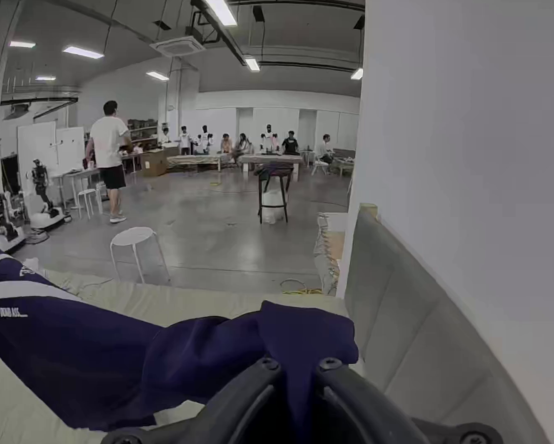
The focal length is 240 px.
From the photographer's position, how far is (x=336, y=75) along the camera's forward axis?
19.902 feet

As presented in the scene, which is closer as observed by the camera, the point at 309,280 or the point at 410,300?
the point at 410,300

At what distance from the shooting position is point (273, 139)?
6476 millimetres

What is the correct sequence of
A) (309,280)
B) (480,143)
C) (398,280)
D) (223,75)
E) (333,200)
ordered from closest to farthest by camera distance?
(480,143), (398,280), (309,280), (333,200), (223,75)

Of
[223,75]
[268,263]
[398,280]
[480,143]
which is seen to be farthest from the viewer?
[223,75]

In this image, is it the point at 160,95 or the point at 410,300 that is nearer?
the point at 410,300

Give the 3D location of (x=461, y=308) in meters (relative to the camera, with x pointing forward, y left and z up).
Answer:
(0.283, -0.294, -0.133)

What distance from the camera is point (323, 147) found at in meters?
6.438

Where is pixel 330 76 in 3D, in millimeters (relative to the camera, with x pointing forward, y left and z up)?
(6093, -1444, 4328)

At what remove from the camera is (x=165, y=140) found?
6783mm

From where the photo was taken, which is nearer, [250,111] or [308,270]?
[308,270]

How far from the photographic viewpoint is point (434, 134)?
41.3 cm

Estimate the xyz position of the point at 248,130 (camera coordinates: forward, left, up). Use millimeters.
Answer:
(6594, 873, 2658)

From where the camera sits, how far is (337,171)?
248.14 inches

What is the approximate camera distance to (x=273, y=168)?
2850 mm

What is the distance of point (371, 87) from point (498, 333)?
981mm

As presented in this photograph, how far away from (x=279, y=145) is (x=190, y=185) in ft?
9.076

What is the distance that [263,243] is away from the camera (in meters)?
2.554

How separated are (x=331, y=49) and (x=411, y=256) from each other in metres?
8.026

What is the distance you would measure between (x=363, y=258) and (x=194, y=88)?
7.671 m

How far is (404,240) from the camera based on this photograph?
534 millimetres

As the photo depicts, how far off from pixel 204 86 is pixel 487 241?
7.967 m

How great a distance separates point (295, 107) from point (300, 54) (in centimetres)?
200.6
